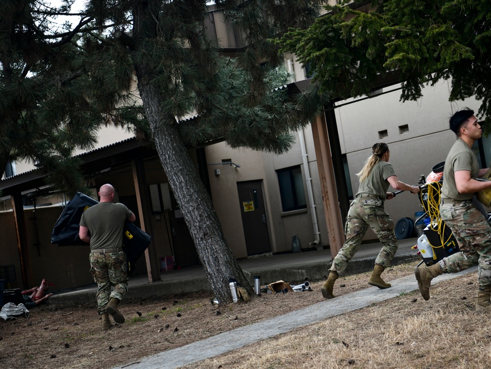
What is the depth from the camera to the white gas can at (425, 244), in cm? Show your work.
Edge pixels: (421, 234), (432, 257)
Physical span parallel to the image plane ~ 31.3 cm
Span in pixels = sqrt((432 - 421)**2 + (257 - 234)**2) = 25 px
Focal length ~ 600 px
Distance from the camera = focal length * physical span / span in pixels = 600 * 31.3 / 25 = 751.2 cm
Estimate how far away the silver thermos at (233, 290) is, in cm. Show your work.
Edge pixels: (231, 277), (235, 303)
Physical span parallel to the image plane ~ 38.2 cm
Span in pixels = sqrt((235 - 231)**2 + (303 - 277)**2) = 26 px
Distance from the camera = focal length * physical span / span in pixels = 600 * 38.2 / 26 = 881.5 cm
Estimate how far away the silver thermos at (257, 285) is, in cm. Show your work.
Edge pixels: (257, 275), (257, 295)
Physical span parallel to the image plane ~ 30.9 cm
Span in pixels = 295 - 275 = 20 px
Distance from the camera = focal length * physical span / span in pixels = 600 * 30.9 / 20 = 927.0 cm
